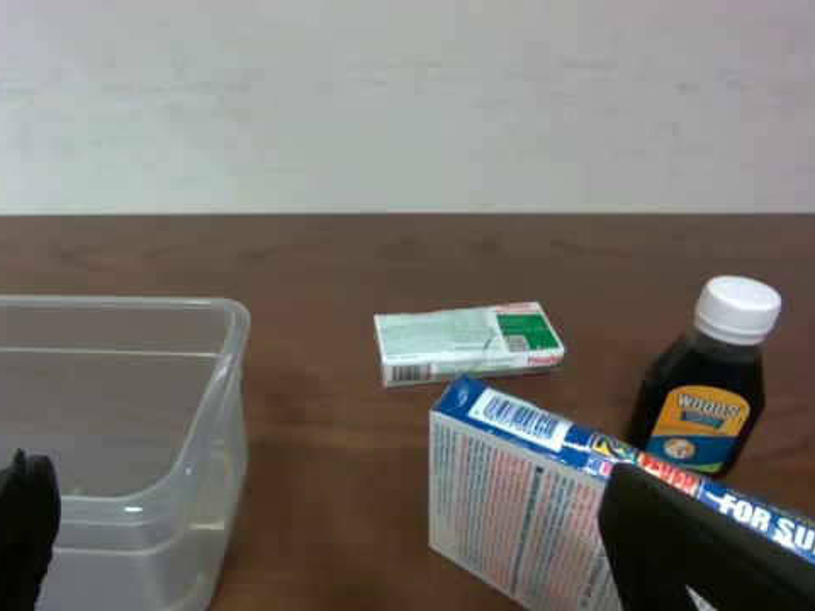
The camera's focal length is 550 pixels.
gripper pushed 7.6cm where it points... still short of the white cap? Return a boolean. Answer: True
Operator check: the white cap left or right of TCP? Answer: Right, no doubt.
